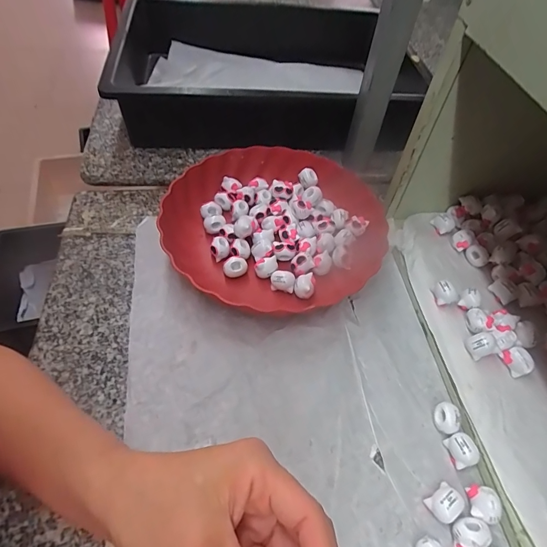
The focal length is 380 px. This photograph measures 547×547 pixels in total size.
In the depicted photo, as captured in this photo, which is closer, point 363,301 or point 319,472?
point 319,472

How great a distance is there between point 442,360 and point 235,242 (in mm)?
246

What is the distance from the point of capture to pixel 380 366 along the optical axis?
1.206 feet

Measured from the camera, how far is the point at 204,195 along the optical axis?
47.1 cm

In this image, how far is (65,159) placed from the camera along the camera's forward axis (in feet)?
4.959

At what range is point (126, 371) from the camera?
0.348 metres

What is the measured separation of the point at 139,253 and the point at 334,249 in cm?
22.4

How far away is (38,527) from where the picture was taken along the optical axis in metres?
0.273

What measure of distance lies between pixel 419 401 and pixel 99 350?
30.3 cm

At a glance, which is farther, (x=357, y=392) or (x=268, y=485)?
(x=357, y=392)

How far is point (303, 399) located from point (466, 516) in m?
0.148

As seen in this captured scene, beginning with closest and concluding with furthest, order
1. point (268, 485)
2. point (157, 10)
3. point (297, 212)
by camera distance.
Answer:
point (268, 485), point (297, 212), point (157, 10)

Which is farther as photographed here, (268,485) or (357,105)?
(357,105)

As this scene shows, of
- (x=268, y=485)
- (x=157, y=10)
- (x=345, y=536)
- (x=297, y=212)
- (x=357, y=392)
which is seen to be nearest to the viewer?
(x=268, y=485)

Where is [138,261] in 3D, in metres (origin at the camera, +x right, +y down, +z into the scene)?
(-0.151, -0.013, 0.426)

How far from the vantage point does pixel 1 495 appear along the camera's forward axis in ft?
0.927

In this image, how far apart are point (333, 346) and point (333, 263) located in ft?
0.332

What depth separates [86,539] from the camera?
0.272 meters

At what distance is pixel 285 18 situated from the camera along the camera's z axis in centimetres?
66.6

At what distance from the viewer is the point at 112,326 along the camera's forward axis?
1.231 ft

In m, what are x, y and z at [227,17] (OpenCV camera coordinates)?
(-0.079, -0.435, 0.645)

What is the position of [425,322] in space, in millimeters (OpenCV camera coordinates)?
(159, 51, 397)

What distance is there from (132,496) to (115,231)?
1.109ft
